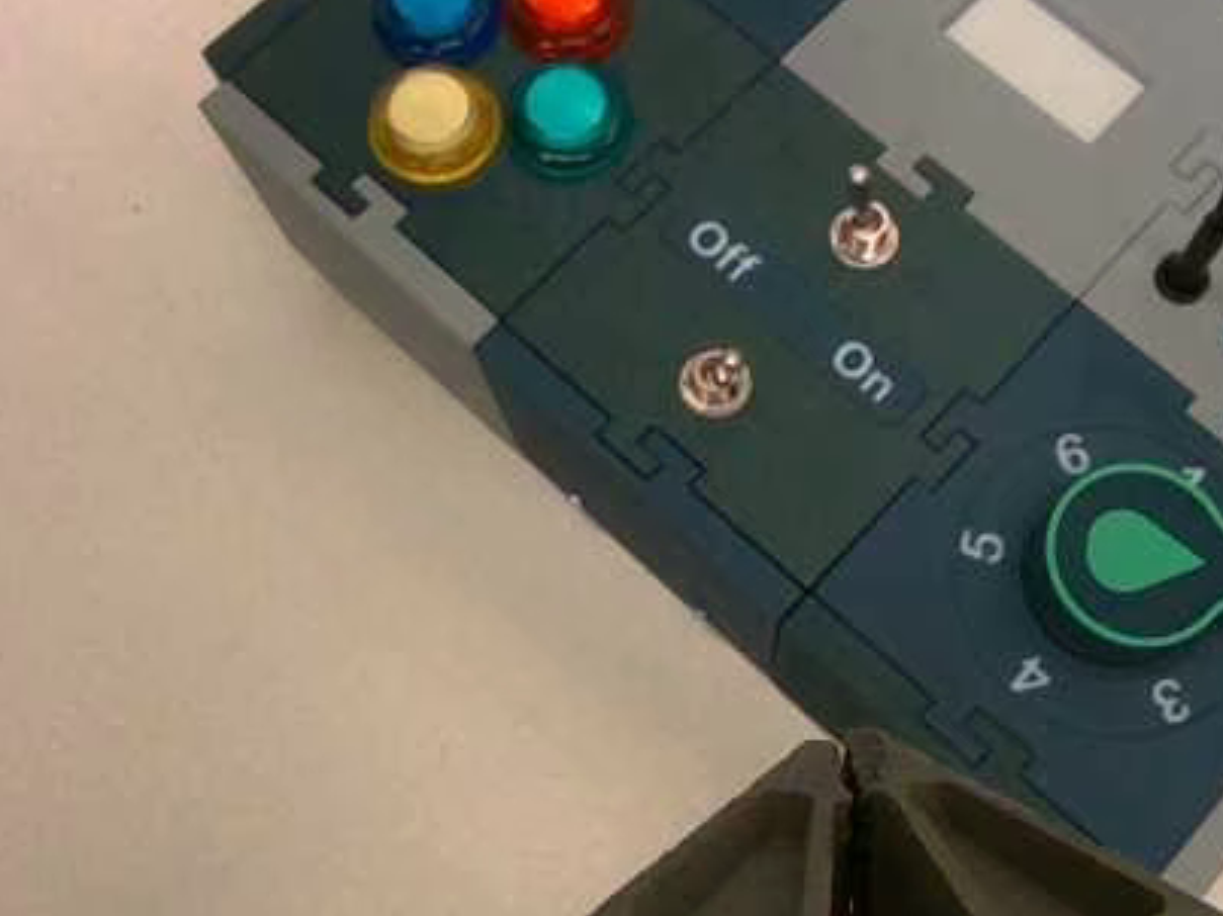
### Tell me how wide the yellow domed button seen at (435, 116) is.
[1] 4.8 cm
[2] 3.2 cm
[2]

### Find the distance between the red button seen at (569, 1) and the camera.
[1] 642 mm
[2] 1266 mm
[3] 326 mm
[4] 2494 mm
[3]

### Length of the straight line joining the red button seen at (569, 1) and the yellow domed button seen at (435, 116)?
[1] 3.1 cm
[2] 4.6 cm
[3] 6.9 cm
[2]

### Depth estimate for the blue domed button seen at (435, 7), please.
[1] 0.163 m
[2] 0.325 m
[2]

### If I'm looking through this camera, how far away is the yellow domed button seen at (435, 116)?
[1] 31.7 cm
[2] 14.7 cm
[1]

